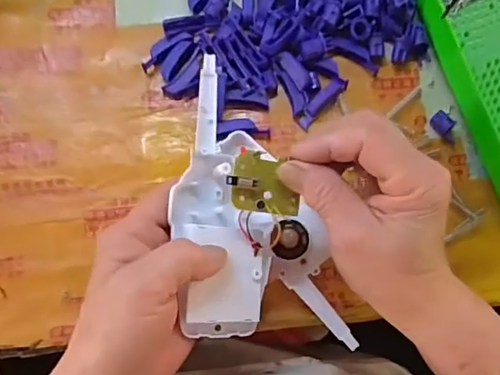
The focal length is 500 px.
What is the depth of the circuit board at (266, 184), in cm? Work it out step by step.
Endpoints: (231, 196), (299, 196)
Actual size ≈ 3.9 cm
Size in pixels = 299 - 231 = 68 px
Distance from the camera = focal length · actual size / size in pixels = 500 · 3.9 / 68 = 28.7 cm
